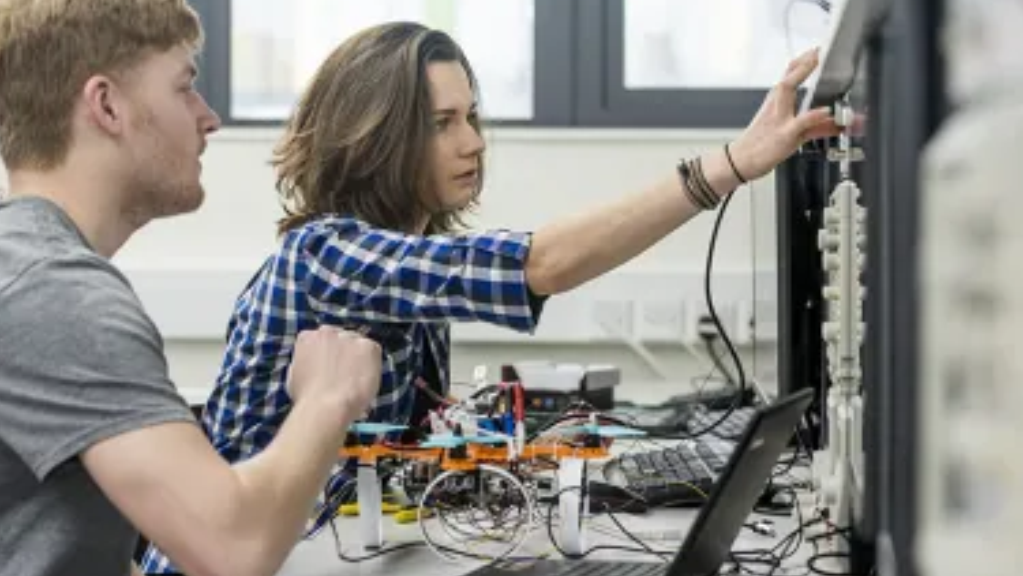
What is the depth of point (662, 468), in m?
1.916
